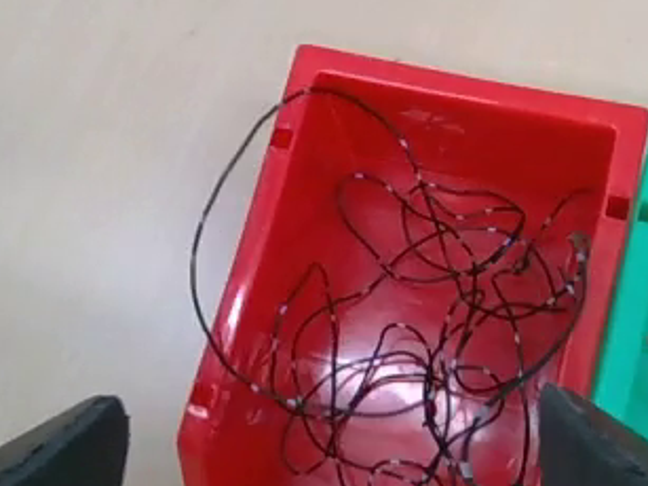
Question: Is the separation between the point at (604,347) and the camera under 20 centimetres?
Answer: no

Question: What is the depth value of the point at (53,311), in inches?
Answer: 14.3 inches

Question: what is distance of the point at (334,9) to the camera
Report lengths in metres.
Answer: 0.377 metres

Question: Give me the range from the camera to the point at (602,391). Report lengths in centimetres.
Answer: 24.0 centimetres

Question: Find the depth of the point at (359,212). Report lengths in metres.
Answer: 0.345 metres

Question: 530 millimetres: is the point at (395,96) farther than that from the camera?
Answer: no

